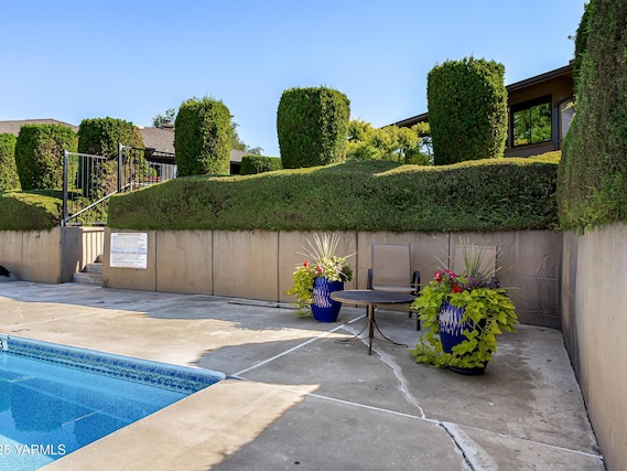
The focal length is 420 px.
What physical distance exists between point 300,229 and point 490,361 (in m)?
4.31

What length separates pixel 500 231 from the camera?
5.86m

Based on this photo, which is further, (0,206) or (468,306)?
(0,206)

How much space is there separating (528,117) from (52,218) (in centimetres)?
1411

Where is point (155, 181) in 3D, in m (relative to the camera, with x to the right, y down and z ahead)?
(-5.19, -1.78, 13.95)

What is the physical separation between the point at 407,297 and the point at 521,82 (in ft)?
33.1

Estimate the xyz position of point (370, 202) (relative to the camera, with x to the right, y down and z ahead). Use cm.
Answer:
(95, -54, 686)

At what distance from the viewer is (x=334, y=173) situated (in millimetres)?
7239

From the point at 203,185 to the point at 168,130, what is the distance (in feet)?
70.9

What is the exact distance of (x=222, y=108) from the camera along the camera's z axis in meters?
9.71

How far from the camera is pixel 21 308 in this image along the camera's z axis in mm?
6924

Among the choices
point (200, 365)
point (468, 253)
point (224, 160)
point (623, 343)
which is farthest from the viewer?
point (224, 160)

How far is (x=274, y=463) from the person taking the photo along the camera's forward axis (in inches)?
85.6

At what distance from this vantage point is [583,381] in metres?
3.07

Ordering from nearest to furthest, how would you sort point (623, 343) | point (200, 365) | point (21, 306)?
point (623, 343)
point (200, 365)
point (21, 306)

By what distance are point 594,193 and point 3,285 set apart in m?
12.1

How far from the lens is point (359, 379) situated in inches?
137

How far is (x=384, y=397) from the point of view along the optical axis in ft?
10.1

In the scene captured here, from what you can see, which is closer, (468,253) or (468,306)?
(468,306)

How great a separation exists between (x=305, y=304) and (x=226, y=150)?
5.31m

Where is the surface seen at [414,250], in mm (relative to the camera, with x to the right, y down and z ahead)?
(1583, 240, 6489)

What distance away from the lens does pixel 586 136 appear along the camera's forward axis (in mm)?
2432

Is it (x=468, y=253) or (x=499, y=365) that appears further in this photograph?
(x=468, y=253)
